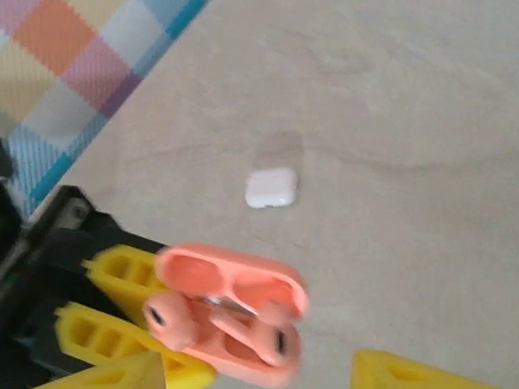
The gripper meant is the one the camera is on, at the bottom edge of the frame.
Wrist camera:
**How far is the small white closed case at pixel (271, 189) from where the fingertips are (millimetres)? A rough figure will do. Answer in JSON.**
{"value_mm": 418}

